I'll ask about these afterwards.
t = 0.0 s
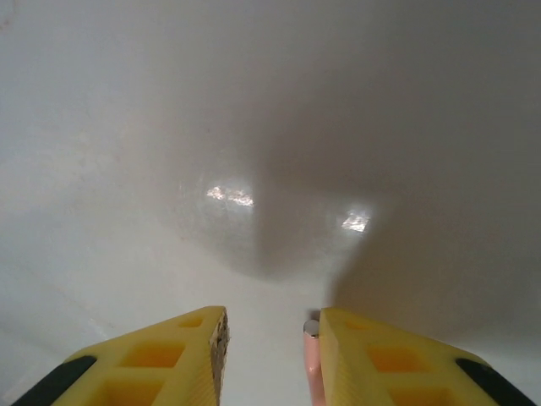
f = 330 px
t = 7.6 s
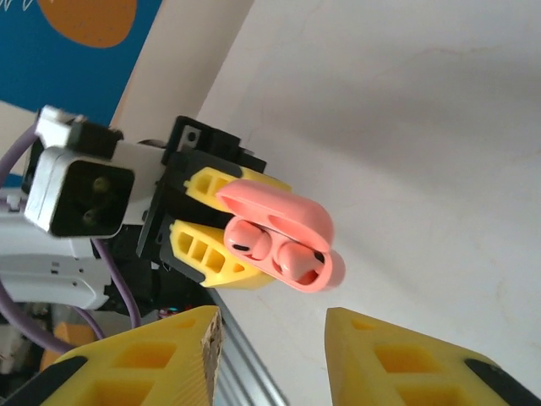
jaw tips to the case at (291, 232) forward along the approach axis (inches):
2.0
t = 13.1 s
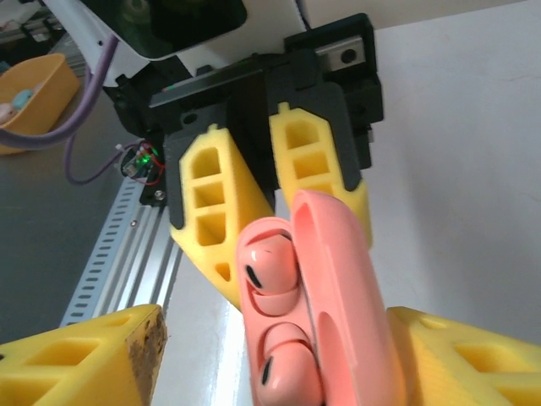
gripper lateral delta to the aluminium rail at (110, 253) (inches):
left: 8.2
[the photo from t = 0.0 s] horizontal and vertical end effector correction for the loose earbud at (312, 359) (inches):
right: 0.5, then down: 0.6
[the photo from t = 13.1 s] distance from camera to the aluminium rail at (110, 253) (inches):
16.7
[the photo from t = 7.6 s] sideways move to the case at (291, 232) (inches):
right: 0.3
